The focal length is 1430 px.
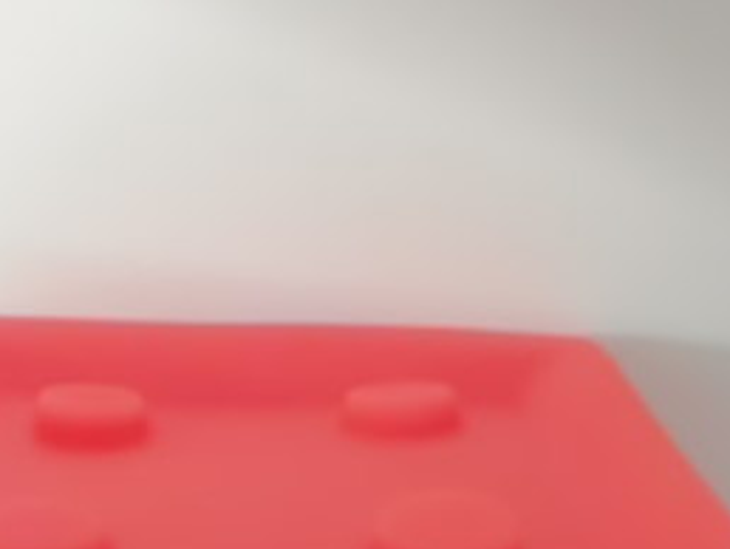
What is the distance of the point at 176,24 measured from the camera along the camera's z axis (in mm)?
104

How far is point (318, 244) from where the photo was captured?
0.108 metres

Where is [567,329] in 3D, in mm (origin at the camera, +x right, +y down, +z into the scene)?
(16, 4, 111)

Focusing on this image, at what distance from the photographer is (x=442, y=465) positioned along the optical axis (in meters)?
0.088

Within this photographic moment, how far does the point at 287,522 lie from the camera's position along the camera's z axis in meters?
0.079

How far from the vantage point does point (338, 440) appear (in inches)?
3.58

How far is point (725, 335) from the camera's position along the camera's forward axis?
0.112 meters

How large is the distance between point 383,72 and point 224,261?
1.8 centimetres

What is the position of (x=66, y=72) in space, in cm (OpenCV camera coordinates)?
(-2.2, -1.5, 10.4)

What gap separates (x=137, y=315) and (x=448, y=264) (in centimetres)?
2.4

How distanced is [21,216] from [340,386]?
0.028 m

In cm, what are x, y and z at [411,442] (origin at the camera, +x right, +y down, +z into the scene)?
(0.3, 1.1, 9.1)

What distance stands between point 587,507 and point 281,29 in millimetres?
43

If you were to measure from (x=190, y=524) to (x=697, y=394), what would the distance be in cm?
5.0

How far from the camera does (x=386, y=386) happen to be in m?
0.095

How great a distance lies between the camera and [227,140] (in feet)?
0.348

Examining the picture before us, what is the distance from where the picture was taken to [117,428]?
3.46 inches
